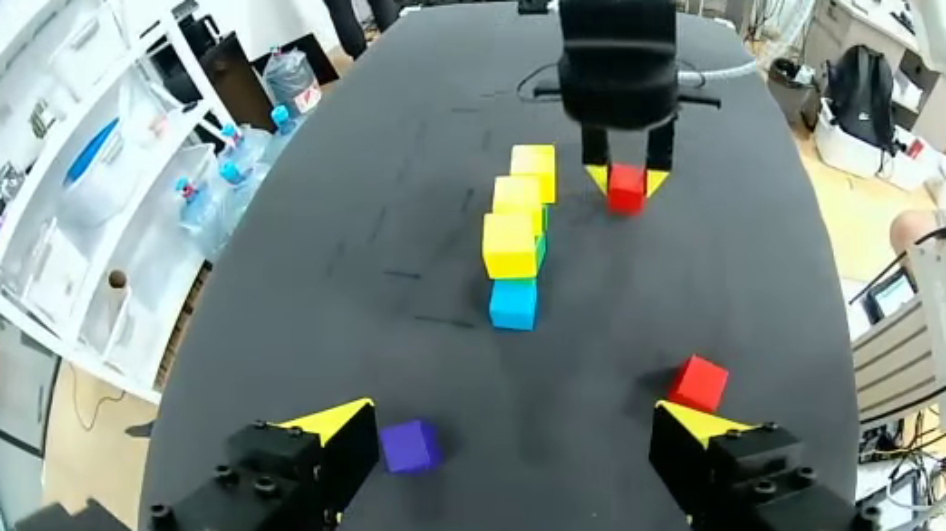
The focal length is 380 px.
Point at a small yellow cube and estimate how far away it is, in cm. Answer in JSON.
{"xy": [517, 191], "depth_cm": 24.4}
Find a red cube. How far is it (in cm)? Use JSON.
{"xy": [698, 386], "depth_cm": 22.3}
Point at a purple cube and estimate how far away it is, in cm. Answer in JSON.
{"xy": [408, 444], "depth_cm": 22.3}
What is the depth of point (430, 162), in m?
0.397
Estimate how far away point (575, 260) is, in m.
0.316
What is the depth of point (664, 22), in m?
0.163
